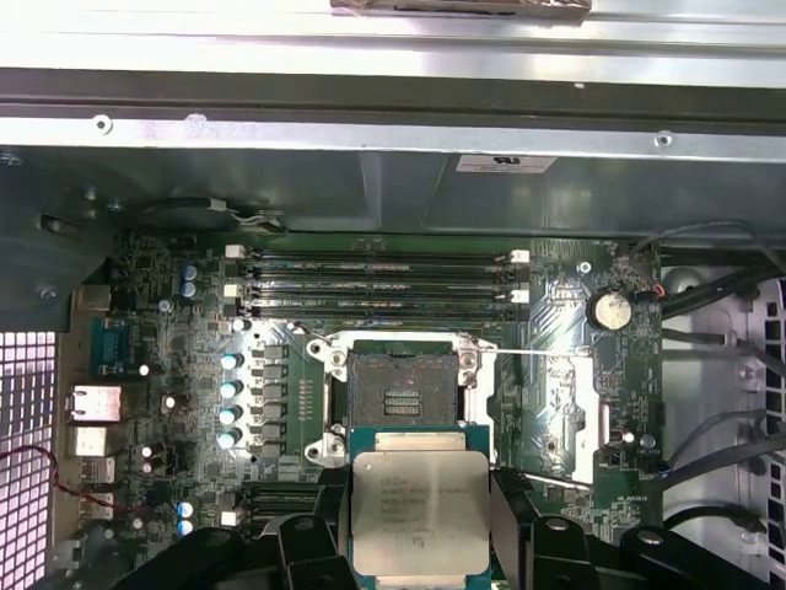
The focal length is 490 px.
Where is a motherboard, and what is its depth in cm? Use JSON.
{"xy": [247, 350], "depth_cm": 26.5}
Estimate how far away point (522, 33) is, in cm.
29.8
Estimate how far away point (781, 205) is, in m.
0.199
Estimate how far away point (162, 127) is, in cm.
11.8
